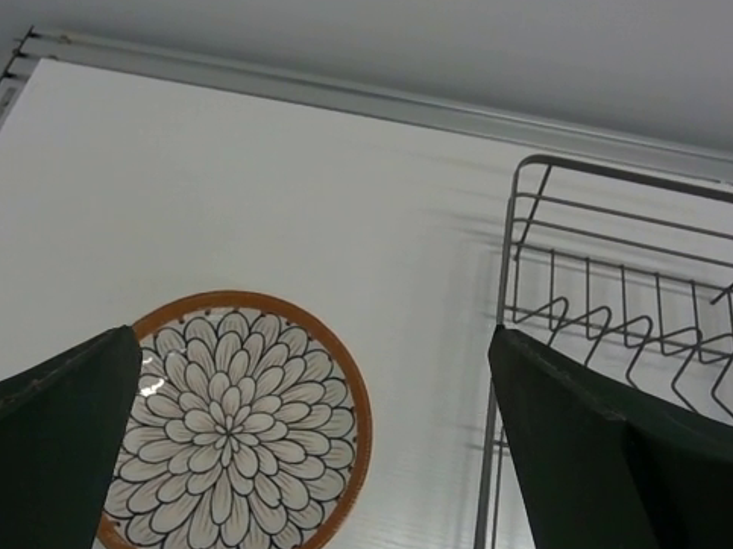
farther from camera: point (x=497, y=214) than point (x=330, y=426)? (Y/N)
=> Y
Please tell me the depth of point (x=709, y=31) as seen from the camera.
=> 21.3 inches
The dish rack @ (x=666, y=316): more than 12 inches from the lens or not? (Y/N)
=> Y
Estimate the distance that separates point (x=330, y=426) and the dish rack @ (x=666, y=316).
=> 12.1 inches
Judging by depth only, is point (x=120, y=229) nearer to the viewer than point (x=182, y=545)? (Y/N)
=> N
